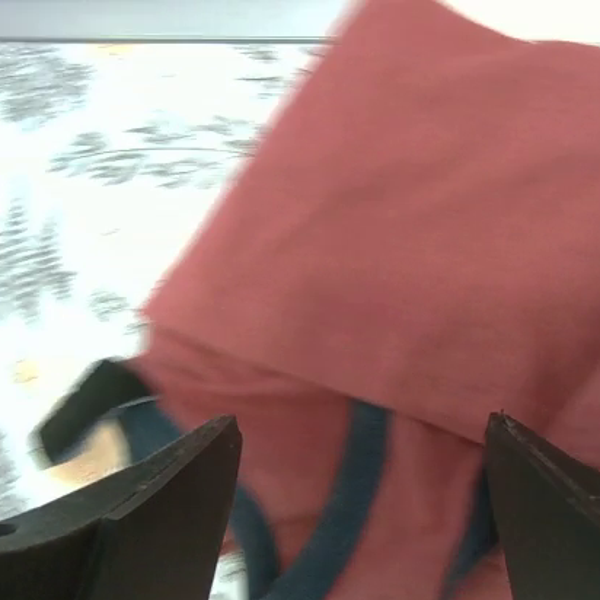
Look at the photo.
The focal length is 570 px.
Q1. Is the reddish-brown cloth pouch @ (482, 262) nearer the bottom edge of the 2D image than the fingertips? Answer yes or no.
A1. no

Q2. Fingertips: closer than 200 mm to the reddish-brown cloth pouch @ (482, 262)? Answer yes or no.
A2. yes

